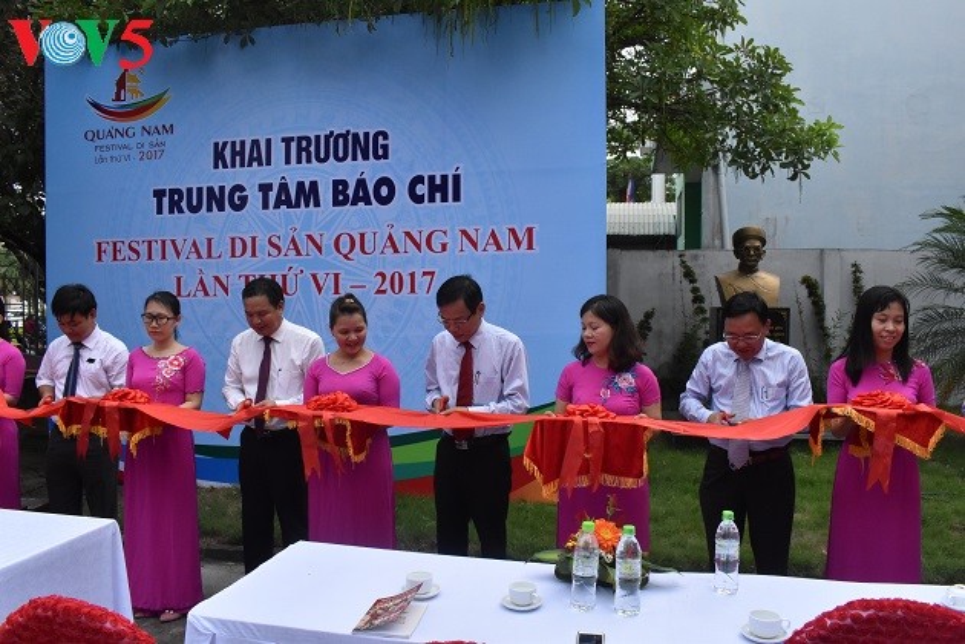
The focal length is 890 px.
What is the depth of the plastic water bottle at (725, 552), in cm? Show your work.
Endpoints: (728, 510), (726, 595)
Physical span ≈ 25.3 cm
Apparent span = √((728 - 726)² + (595 - 510)²) = 85 px
Depth = focal length × physical span / apparent span = 890 × 25.3 / 85 = 264.9 cm
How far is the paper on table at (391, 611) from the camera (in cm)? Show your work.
Endpoints: (353, 632), (421, 584)
Physical span ≈ 22.0 cm
Apparent span = √((421 - 353)² + (632 - 584)²) = 83 px
Depth = focal length × physical span / apparent span = 890 × 22.0 / 83 = 235.9 cm
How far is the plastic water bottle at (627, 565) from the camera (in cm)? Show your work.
Endpoints: (631, 524), (627, 617)
Physical span ≈ 25.8 cm
Apparent span = √((631 - 627)² + (617 - 524)²) = 93 px
Depth = focal length × physical span / apparent span = 890 × 25.8 / 93 = 246.9 cm
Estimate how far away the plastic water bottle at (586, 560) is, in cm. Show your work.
Endpoints: (588, 520), (582, 611)
Physical span ≈ 26.1 cm
Apparent span = √((588 - 582)² + (611 - 520)²) = 91 px
Depth = focal length × physical span / apparent span = 890 × 26.1 / 91 = 255.3 cm
